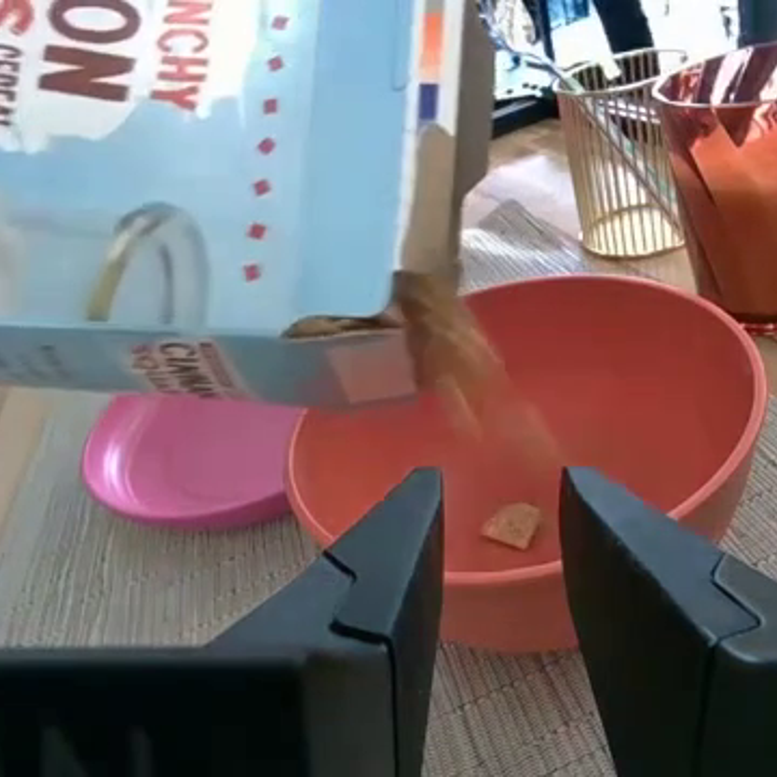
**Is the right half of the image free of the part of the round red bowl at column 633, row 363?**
no

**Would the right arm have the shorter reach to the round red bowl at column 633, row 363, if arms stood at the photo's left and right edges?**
yes

